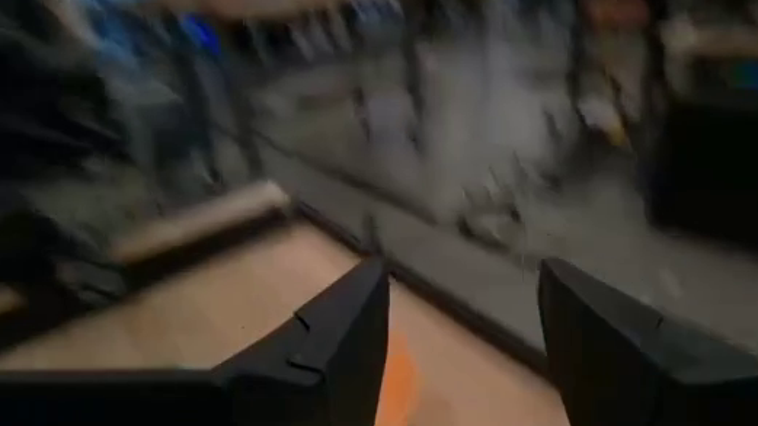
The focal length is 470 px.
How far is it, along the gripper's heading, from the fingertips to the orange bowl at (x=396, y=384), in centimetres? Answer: 23.8 cm
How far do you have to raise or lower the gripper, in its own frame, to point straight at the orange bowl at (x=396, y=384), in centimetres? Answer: 24.8 cm down
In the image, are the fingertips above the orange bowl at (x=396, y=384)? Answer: yes
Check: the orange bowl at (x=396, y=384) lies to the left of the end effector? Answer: yes
